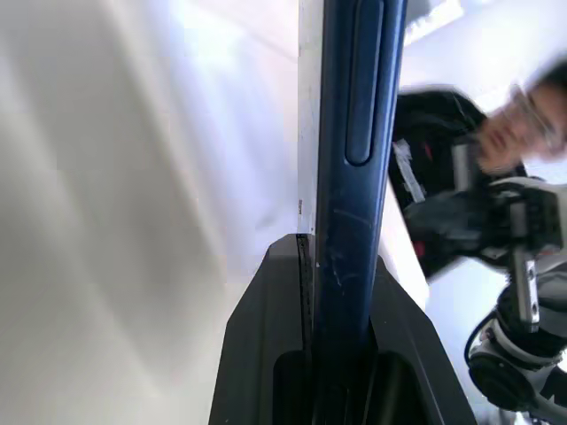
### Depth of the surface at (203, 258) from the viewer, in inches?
7.2 inches

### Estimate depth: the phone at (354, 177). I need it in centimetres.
5.7 centimetres

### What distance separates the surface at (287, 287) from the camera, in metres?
0.070 metres

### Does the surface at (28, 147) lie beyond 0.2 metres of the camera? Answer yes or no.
no

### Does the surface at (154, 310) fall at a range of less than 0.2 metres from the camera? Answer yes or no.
yes

